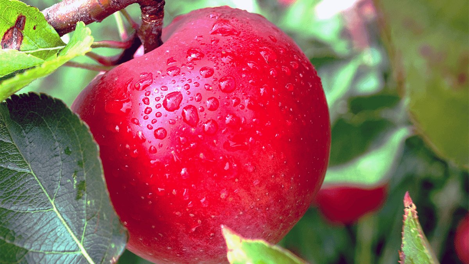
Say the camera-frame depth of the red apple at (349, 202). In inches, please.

18.0 in

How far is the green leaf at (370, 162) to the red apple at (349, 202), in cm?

7.9 cm

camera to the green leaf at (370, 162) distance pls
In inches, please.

15.2 in

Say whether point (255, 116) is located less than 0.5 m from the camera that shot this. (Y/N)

Y

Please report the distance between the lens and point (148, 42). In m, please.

0.233 m

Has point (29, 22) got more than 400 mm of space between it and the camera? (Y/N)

N

